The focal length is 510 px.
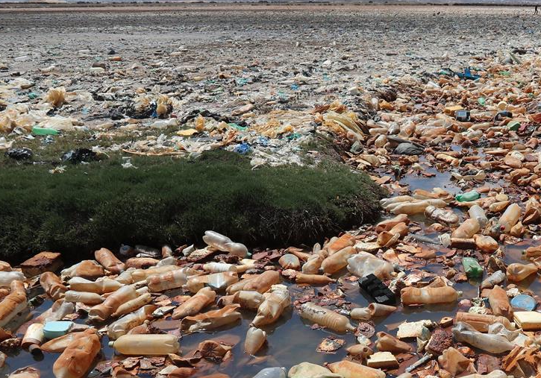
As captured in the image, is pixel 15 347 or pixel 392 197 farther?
pixel 392 197

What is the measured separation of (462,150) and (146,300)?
21.5 ft

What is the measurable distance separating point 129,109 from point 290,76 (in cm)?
554

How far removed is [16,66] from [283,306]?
16.1 m

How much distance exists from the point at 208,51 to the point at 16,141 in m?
13.6

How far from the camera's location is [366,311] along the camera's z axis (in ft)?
14.8

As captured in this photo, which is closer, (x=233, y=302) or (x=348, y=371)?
(x=348, y=371)

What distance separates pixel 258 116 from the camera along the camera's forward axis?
1052 centimetres

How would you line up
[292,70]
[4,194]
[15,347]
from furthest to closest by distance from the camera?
[292,70]
[4,194]
[15,347]

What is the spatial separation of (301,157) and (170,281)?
11.3 ft

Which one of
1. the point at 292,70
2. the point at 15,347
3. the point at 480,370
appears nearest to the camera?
the point at 480,370

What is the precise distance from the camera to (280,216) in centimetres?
607

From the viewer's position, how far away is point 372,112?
37.4 ft

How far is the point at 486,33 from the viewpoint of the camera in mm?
28719

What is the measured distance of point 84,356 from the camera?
399cm

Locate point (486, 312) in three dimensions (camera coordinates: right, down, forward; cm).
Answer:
(188, 108, 435)

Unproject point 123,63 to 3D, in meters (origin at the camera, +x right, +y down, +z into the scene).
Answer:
(-5.05, -4.32, 17.86)

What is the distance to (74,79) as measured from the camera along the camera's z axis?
14.6 metres

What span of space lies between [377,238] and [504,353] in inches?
90.5

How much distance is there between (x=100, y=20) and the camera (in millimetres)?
43506

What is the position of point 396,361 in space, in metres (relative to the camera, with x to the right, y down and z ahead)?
(0.95, 1.31, 3.79)

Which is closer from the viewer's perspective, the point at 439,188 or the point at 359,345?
the point at 359,345

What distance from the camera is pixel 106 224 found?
19.7 feet
